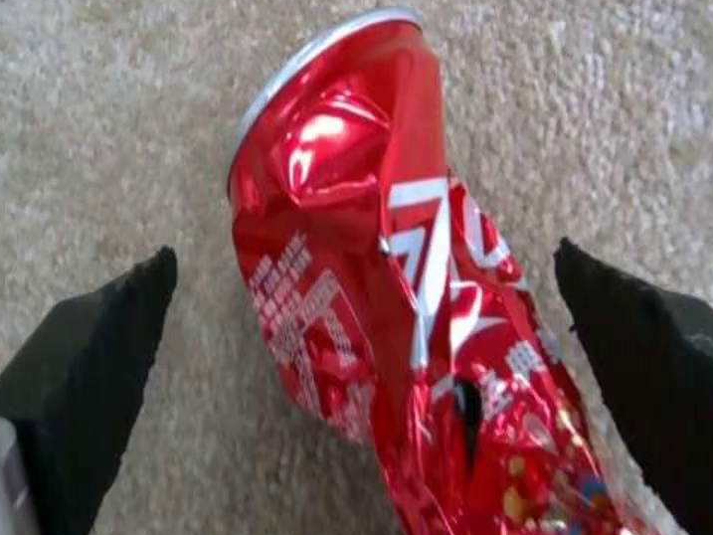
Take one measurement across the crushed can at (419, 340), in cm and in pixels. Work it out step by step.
Physical size ≈ 5.8 cm
Endpoints: (296, 399), (527, 289)
Apparent size = sqrt((527 - 296)^2 + (399 - 289)^2) = 256 px
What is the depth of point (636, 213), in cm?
14.0
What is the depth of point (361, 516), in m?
0.120
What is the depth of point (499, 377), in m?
0.105
